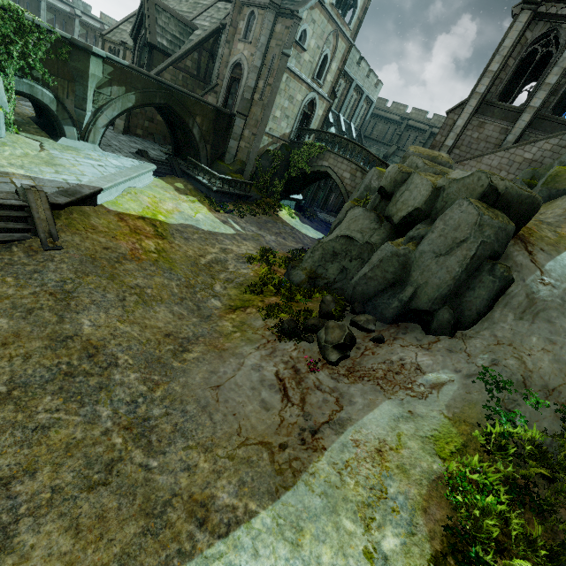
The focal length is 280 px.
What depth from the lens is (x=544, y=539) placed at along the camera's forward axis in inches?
183

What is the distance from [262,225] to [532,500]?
61.9 feet

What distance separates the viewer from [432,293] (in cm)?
813

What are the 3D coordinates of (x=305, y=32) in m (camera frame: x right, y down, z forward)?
(1.64, -18.26, 20.61)

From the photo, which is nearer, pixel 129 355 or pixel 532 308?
pixel 129 355

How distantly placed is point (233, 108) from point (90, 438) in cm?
2539

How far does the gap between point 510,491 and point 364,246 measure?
8541 millimetres

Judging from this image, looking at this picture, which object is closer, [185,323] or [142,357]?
[142,357]

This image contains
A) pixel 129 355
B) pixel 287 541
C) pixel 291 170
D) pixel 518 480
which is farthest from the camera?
pixel 291 170

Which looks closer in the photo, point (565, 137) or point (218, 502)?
point (218, 502)

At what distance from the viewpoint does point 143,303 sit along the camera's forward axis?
8828 mm

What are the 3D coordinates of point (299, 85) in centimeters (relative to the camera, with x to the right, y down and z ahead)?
(130, -1575, 2255)

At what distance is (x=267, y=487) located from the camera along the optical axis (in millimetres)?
5172

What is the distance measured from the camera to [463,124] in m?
19.7

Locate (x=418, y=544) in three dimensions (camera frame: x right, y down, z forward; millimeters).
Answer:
(2204, 4242, 4594)

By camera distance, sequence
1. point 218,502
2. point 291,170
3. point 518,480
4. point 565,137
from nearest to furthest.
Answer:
point 218,502
point 518,480
point 565,137
point 291,170

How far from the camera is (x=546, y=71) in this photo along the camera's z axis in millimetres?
17562

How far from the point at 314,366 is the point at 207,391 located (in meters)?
2.82

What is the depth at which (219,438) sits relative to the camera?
5945mm

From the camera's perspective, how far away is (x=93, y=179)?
500 inches

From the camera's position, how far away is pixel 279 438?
6.03 m

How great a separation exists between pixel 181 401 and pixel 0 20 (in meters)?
17.5

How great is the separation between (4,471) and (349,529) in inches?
216
